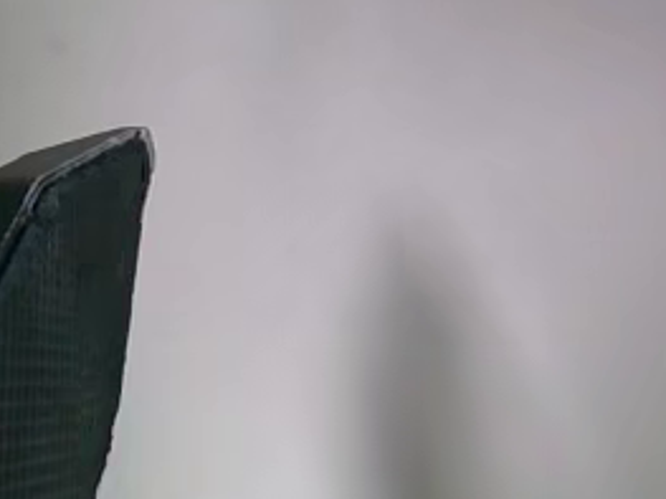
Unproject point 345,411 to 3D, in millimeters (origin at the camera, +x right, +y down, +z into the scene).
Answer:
(3, 27, 173)

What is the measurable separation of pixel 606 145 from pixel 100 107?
0.11 meters

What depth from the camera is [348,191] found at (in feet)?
0.65

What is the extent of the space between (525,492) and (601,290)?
4.4cm

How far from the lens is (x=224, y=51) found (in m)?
0.22

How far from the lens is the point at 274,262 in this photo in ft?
0.62

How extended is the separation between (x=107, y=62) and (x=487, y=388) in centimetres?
10.5

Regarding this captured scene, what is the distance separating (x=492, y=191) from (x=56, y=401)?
13.6 centimetres

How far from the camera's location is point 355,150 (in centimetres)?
20.4

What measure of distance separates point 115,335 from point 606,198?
13.5cm

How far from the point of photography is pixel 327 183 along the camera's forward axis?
0.20 metres

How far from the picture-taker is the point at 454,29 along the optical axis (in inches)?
8.92

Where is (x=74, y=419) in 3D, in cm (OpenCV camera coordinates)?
(-2.0, 1.3, 8.2)

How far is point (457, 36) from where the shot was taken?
0.739 ft

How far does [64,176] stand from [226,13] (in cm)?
14.8

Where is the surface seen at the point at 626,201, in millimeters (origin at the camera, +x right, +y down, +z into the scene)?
(61, -10, 203)

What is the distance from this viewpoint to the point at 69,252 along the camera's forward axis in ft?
0.27

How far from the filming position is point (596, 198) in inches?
7.97
